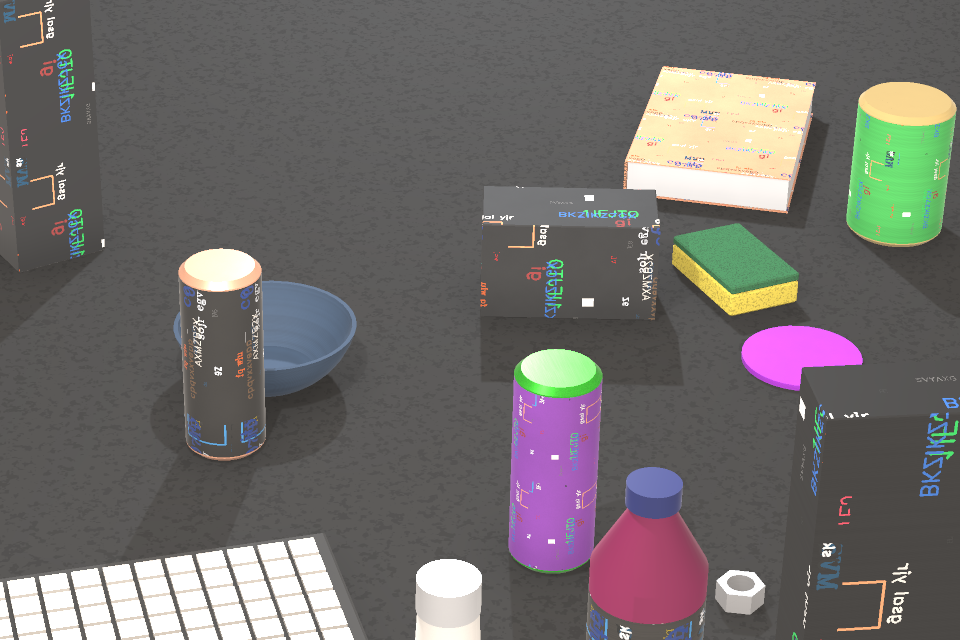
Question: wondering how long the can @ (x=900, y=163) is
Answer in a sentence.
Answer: Measured along its longest side, the can @ (x=900, y=163) is about 0.4 ft.

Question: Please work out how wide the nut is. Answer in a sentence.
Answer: In reality, the nut is 0.1 ft wide.

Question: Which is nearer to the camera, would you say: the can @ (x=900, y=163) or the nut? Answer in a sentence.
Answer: For the can @ (x=900, y=163) versus the nut, closer to the camera is the nut.

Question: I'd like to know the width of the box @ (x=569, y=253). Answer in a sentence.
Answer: Edge to edge, the box @ (x=569, y=253) spans 0.4 ft.

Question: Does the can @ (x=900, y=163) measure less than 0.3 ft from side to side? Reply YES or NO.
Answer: YES

